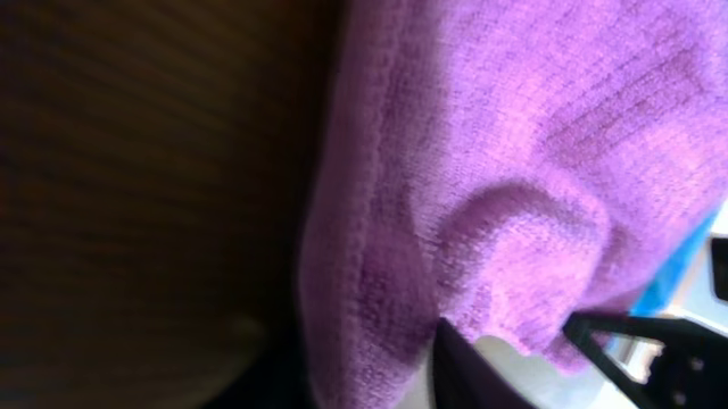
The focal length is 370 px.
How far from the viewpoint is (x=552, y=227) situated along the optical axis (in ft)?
0.453

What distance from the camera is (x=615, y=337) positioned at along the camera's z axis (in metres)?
0.227

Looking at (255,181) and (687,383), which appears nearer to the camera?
(255,181)

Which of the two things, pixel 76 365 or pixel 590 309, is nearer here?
pixel 76 365

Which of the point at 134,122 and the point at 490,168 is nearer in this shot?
the point at 134,122

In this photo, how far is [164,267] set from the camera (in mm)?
67

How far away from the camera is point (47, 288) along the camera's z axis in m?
0.056

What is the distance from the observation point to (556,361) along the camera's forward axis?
0.749 ft

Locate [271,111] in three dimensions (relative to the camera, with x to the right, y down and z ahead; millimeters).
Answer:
(-18, -18, 70)

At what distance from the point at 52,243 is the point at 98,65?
0.027 meters

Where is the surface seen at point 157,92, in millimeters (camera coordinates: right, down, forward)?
(-32, -17, 56)

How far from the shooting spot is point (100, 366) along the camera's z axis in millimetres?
65

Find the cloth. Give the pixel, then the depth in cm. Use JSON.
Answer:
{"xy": [513, 148], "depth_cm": 11.7}

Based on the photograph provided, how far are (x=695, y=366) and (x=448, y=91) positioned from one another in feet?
0.744

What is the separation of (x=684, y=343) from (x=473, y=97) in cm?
21.2

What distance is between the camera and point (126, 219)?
0.196ft

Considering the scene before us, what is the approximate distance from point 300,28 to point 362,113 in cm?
2.0

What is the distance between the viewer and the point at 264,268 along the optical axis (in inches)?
3.23
